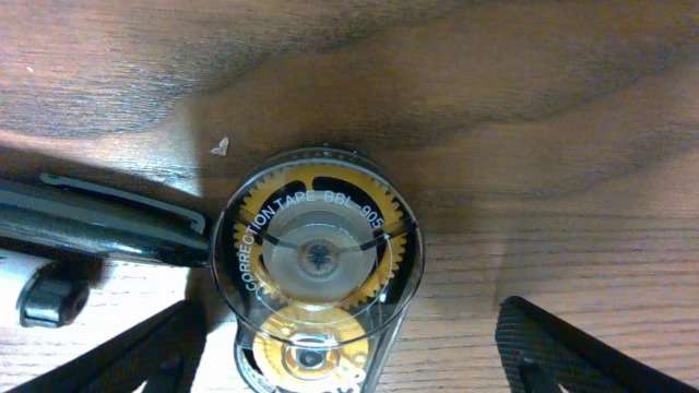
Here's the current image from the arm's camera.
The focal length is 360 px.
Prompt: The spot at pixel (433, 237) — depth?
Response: The estimated depth of the spot at pixel (433, 237) from the camera is 9.2 cm.

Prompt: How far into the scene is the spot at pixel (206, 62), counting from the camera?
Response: The spot at pixel (206, 62) lies at roughly 7.6 cm from the camera.

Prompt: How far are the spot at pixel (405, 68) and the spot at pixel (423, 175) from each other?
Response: The direct distance between the spot at pixel (405, 68) and the spot at pixel (423, 175) works out to 2.5 cm.

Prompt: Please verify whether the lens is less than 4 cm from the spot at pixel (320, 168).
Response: no

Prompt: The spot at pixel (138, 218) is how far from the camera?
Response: In camera coordinates, the spot at pixel (138, 218) has a depth of 8.0 cm.

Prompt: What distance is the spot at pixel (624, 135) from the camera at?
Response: Looking through the camera, the spot at pixel (624, 135) is about 8.5 cm away.

